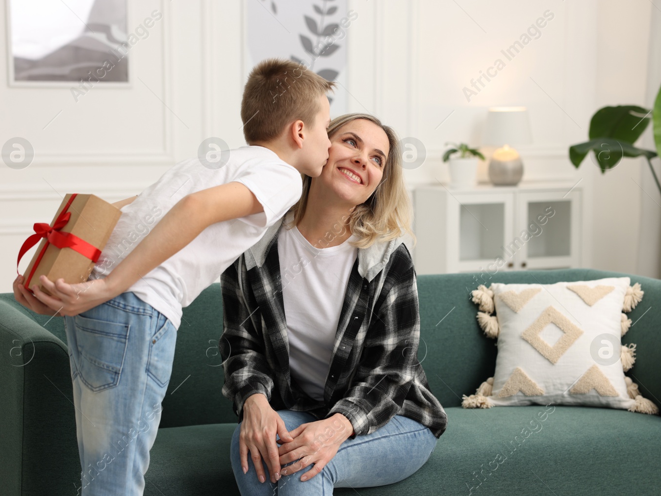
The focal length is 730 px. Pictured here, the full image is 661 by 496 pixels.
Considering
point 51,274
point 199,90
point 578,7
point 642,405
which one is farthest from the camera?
point 578,7

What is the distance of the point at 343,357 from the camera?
1.67 metres

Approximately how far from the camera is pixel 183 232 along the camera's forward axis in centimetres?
118

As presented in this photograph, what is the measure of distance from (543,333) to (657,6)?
2.97m

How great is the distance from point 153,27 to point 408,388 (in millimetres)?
2900

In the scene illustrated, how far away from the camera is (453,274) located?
2.33 m

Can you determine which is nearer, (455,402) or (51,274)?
(51,274)

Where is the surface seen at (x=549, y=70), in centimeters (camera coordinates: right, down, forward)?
(141, -115, 473)

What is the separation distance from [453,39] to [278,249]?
3121 mm

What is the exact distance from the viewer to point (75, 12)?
3.71 m

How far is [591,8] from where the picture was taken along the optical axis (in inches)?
187

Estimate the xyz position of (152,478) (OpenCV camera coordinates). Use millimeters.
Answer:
(-396, 514, 1604)

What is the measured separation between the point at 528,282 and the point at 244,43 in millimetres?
2343

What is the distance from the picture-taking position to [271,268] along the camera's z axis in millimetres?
1734

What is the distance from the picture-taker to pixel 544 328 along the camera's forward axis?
2.19 m

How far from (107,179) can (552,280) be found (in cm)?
244

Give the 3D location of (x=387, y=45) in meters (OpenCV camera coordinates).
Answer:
(0.34, -1.21, 4.33)

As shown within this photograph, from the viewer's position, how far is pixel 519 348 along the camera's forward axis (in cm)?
218

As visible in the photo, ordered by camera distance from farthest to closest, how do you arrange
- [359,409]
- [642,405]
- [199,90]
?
[199,90] > [642,405] > [359,409]

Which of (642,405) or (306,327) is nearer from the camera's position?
(306,327)

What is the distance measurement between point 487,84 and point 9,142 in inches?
111

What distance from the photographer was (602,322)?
2.22m

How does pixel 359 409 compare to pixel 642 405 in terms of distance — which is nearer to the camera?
pixel 359 409
